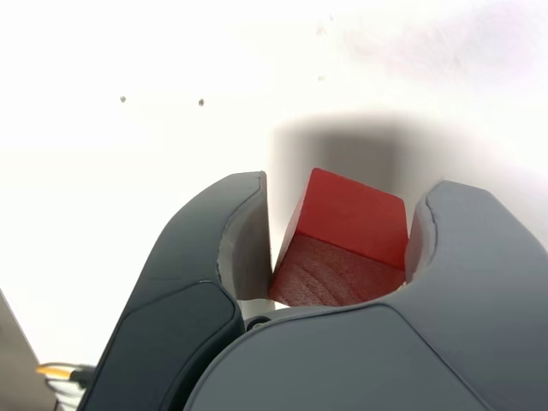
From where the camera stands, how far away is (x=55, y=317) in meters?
0.38

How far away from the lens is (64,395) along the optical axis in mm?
445

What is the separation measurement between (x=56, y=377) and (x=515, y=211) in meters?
0.53

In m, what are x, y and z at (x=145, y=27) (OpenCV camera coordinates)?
(-0.077, -0.109, 0.203)

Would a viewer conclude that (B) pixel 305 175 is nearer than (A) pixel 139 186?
Yes

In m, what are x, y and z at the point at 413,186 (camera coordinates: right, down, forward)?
(0.095, -0.013, 0.222)

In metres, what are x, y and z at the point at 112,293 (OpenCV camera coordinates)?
(-0.162, 0.089, 0.339)

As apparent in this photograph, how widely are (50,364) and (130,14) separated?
1.476 feet

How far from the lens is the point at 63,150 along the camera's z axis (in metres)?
0.26

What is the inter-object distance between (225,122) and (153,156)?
6.4 cm

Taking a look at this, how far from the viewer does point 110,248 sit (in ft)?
1.00

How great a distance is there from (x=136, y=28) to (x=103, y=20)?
0.02m

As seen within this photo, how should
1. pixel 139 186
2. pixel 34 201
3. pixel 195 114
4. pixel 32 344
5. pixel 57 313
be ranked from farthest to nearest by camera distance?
1. pixel 32 344
2. pixel 57 313
3. pixel 34 201
4. pixel 139 186
5. pixel 195 114

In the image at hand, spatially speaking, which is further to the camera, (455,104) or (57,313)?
(57,313)

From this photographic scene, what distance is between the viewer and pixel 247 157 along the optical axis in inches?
9.23

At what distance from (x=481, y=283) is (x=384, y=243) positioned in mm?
48

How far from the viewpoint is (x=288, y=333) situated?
0.06 m

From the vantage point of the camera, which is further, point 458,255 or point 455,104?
point 455,104

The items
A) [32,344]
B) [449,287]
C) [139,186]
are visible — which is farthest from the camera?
[32,344]

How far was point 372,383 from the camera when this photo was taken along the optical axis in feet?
0.17

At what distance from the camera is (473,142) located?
201 millimetres

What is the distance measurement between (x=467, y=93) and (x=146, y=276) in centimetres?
19.5

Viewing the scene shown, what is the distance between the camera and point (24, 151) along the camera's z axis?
0.882 feet
